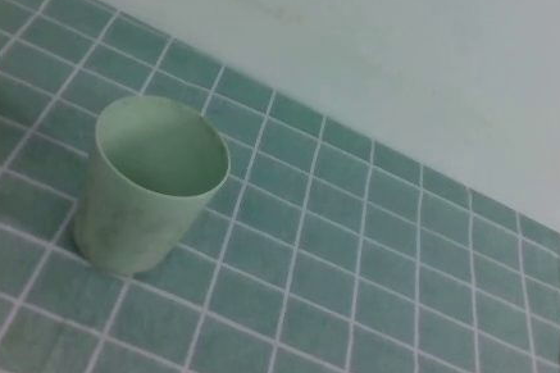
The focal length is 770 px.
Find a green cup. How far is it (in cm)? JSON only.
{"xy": [159, 160], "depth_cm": 48.7}
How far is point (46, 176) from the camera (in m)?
0.498
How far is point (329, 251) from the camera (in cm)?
56.9
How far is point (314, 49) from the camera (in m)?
0.666
